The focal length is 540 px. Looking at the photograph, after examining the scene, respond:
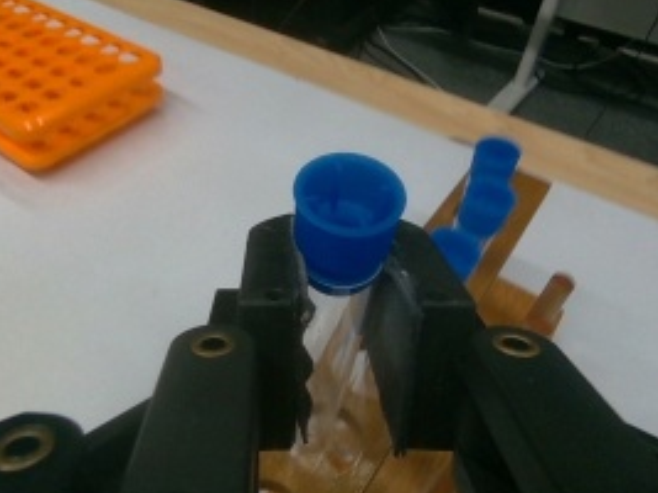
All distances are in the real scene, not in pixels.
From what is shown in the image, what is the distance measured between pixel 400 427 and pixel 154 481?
0.144 feet

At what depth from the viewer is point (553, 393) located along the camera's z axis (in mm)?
64

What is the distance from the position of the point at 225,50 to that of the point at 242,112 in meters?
0.15

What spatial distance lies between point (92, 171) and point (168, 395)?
1.123 ft

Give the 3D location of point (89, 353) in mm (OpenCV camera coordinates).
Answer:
(-122, 55, 264)

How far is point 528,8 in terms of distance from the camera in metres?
1.97

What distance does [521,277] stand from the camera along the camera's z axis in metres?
0.33

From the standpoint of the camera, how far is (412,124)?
0.43 metres

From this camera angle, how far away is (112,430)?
65 mm

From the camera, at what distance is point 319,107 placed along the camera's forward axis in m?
0.44

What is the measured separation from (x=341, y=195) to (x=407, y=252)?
0.02 meters

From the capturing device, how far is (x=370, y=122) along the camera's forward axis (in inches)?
16.95

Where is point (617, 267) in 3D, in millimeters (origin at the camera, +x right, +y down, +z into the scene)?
(174, 12, 342)

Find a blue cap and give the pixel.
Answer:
(348, 220)

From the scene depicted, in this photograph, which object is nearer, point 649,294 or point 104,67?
point 649,294

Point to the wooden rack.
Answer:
(499,297)

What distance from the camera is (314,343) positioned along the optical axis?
9.1cm

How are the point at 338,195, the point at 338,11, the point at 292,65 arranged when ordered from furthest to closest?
1. the point at 338,11
2. the point at 292,65
3. the point at 338,195

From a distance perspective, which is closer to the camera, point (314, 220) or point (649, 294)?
point (314, 220)
